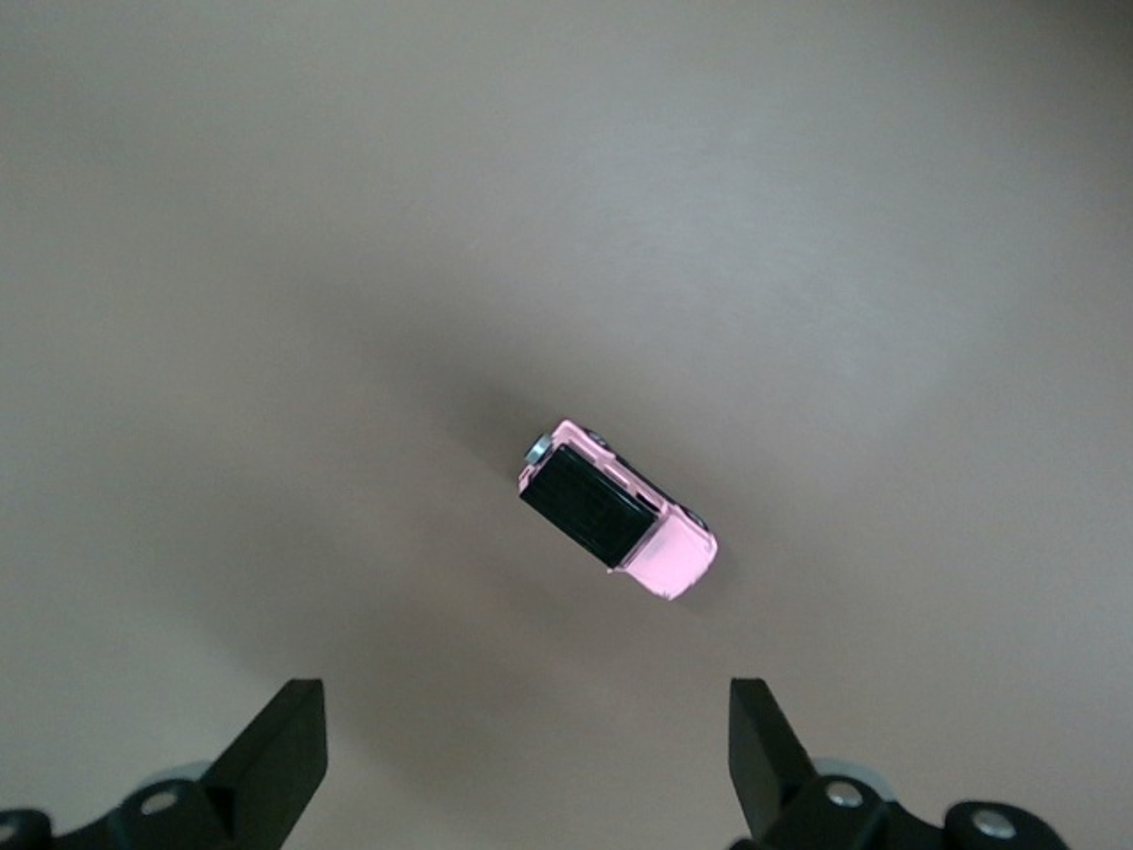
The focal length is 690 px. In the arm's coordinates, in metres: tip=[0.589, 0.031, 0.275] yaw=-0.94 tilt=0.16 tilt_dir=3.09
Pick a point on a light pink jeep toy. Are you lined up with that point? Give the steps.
Light pink jeep toy: pixel (576, 482)
Where the gripper would land: (597, 449)
Gap right in the picture ~ -0.011 m
Gap up in the picture ~ -0.015 m
Picture right, in the arm's axes = (cos(yaw), sin(yaw)) = (cos(-0.94), sin(-0.94)) = (0.590, -0.808)
Picture up, in the arm's axes = (-sin(yaw), cos(yaw)) = (0.808, 0.590)
Move = gap right * picture right + gap up * picture up = -0.011 * (0.590, -0.808) + (-0.015) * (0.808, 0.590) = (-0.019, 0.000) m
Goal = tip + move = (0.589, 0.031) + (-0.019, 0.000) = (0.570, 0.031) m
Length of the move = sqrt((-0.019)**2 + 0.000**2) = 0.019 m
Lined up (within 0.02 m)? 0.019 < 0.02, so yes
